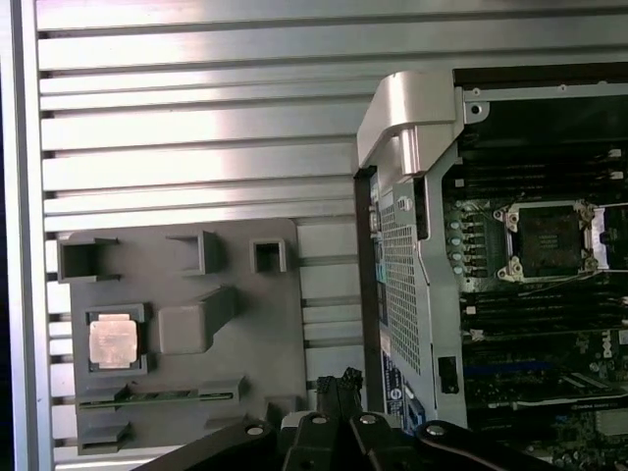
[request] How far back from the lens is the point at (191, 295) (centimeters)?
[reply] about 37.0 centimeters
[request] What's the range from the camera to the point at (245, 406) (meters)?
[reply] about 0.368 meters
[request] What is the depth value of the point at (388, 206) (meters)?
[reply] about 0.298 meters
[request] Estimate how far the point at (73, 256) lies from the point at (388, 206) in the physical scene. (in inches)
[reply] about 10.9 inches
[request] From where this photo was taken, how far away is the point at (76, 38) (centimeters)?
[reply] about 38.1 centimeters
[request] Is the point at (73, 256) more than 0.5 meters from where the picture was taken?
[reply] no
